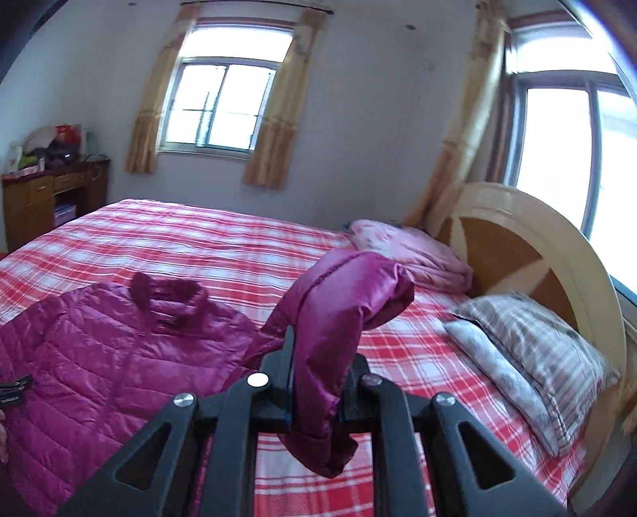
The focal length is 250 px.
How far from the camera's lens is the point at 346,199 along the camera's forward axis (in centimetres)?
216.3

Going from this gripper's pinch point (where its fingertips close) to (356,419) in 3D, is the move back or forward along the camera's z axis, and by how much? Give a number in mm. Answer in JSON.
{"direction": "back", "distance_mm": 66}

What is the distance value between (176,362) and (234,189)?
6.476 ft

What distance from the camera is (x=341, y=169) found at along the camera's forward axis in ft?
6.722

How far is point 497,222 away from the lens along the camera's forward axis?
85.4 cm

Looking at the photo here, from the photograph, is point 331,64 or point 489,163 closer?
point 489,163

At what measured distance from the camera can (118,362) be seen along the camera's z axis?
0.906 ft

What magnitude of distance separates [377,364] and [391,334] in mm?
130

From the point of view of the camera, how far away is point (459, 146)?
1010 millimetres

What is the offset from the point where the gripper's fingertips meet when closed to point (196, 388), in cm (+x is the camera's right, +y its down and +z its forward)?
(-16.2, 13.0, 15.6)

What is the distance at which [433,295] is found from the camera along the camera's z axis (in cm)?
86.8

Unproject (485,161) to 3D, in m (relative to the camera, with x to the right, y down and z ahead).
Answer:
(0.953, -0.592, 0.975)

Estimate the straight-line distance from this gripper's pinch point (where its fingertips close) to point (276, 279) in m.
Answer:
0.586

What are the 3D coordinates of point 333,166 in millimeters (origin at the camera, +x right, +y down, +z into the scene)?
(198, -932, 2032)

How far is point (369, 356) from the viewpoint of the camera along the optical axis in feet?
1.586

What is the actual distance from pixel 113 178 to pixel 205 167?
3.536 ft

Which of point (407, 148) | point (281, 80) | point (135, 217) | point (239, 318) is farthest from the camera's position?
point (407, 148)

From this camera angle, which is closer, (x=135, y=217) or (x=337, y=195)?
(x=135, y=217)

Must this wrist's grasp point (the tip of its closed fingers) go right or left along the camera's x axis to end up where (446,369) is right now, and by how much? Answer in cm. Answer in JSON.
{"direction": "right", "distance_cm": 31.9}

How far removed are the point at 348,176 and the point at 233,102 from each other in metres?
1.312

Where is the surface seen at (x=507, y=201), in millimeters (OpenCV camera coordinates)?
(877, -307, 795)

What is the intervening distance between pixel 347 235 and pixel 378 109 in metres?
1.436

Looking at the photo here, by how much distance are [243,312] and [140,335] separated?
0.234m

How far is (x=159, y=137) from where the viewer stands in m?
1.707

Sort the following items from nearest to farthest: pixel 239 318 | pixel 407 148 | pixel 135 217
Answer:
pixel 239 318 → pixel 135 217 → pixel 407 148

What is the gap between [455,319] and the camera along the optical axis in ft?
2.125
